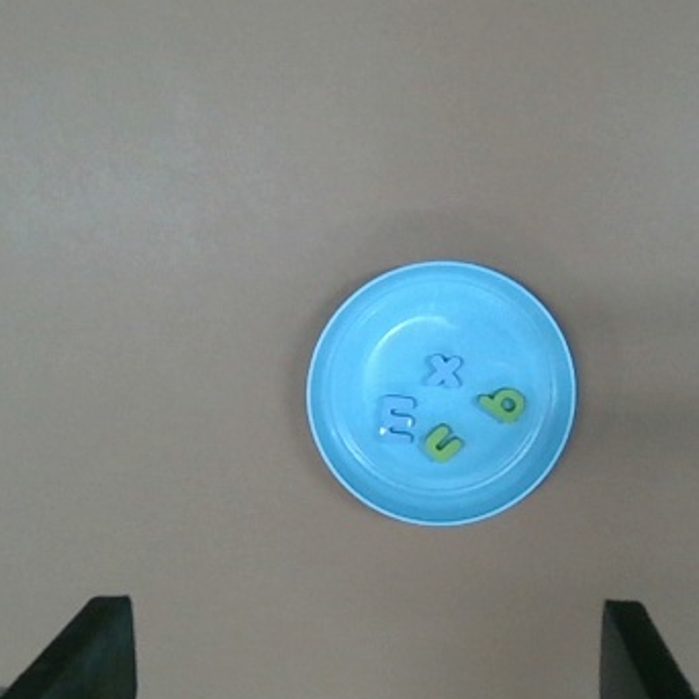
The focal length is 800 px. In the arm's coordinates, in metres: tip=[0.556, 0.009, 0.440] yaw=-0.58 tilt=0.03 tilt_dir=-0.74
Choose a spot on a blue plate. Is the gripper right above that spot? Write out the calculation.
Blue plate: pixel (440, 383)
Going straight down, the gripper lands at: (387, 374)
Gap right in the image ≈ 0.040 m
Gap up in the image ≈ -0.008 m
Image right, in the arm's axes = (cos(yaw), sin(yaw)) = (cos(-0.58), sin(-0.58)) = (0.836, -0.548)
Image up, in the arm's axes = (-sin(yaw), cos(yaw)) = (0.548, 0.836)
Move = gap right * image right + gap up * image up = 0.040 * (0.836, -0.548) + (-0.008) * (0.548, 0.836) = (0.029, -0.029) m
Target = tip + move = (0.556, 0.009) + (0.029, -0.029) = (0.585, -0.020) m
Distance to move = sqrt(0.029^2 + (-0.029)^2) = 0.041 m
Lined up (within 0.02 m)? 0.041 >= 0.02, so no
